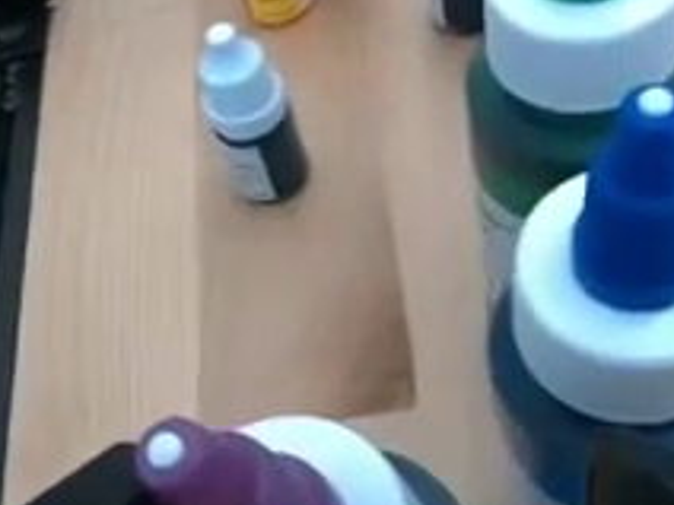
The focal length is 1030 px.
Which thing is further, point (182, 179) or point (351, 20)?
point (351, 20)

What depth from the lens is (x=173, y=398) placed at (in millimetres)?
227

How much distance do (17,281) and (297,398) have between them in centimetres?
8.3

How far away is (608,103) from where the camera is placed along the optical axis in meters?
0.142

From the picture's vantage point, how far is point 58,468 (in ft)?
0.726

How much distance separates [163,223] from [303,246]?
3.7 cm

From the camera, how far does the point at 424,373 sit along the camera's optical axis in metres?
0.220

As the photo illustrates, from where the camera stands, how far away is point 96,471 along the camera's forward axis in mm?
93

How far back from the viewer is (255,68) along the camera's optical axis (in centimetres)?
22.5

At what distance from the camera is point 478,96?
0.507ft

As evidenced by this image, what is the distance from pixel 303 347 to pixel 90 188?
78 millimetres

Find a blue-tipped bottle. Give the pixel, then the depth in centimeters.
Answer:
(631, 401), 12.4 centimeters

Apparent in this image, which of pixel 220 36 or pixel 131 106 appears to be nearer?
pixel 220 36

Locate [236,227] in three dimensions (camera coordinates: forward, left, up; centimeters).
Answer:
(25.0, 2.5, 0.6)

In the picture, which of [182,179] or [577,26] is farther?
[182,179]

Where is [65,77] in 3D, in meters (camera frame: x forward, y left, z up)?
(0.291, 0.077, 0.049)

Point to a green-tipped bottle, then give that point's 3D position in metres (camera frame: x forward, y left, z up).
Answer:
(583,17), at (0.137, -0.032, 0.030)

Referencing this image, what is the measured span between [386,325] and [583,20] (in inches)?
4.10

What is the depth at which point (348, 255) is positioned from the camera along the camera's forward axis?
0.786 feet
